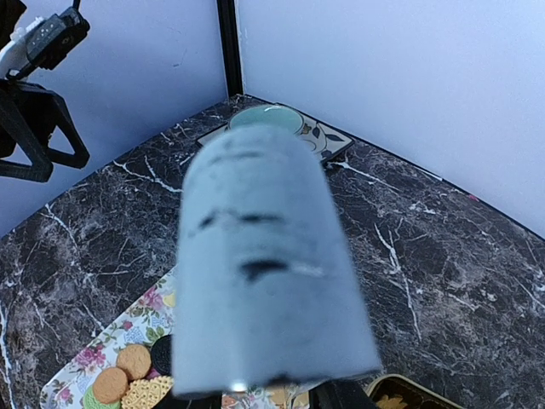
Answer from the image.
Give me the depth of the flowered tray at (146,321). Reply in plain English. That's 29.4 centimeters.
Should the hand be moved left or right to match up with the cookie at (133,358)? Reply in plain English. Confirmed: left.
How far into the scene is the cookie at (133,358), counting from the camera? Reply in plain English. It's about 8.2 centimeters away.
